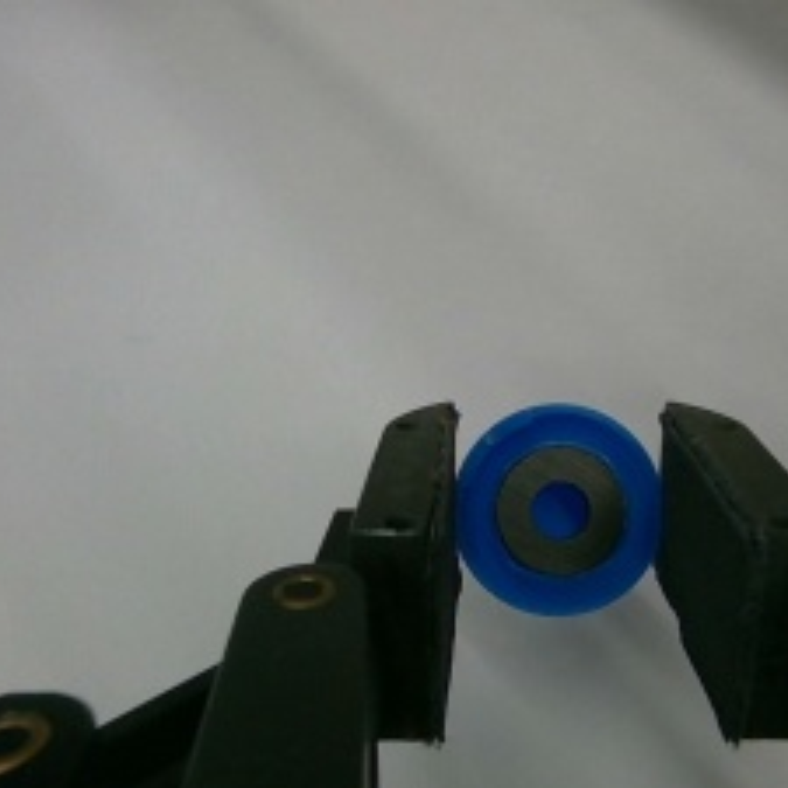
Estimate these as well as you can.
Q: teleop here, will the blue disc fit between the pads at 0.48 inches open?
a: Yes
b: No
A: b
